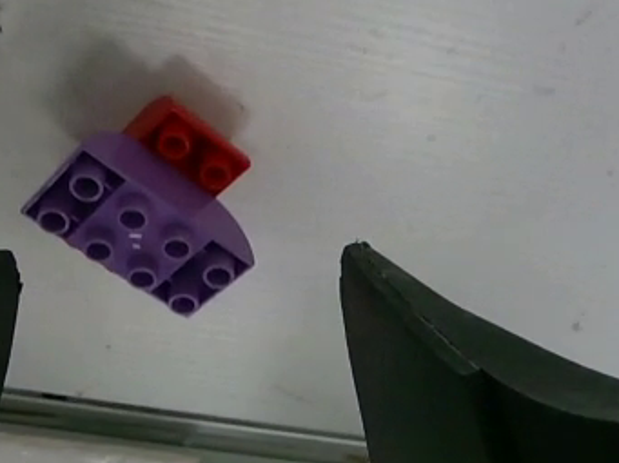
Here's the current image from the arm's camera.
If pixel rows were numbered from the bottom of the photo upward, which of the purple lego @ [117, 200] or the red lego @ [166, 126] would sit on a lower-numbered row?
the purple lego
Cutting away the image from the bottom up, is the purple lego @ [117, 200] gone before the red lego @ [166, 126]?
yes
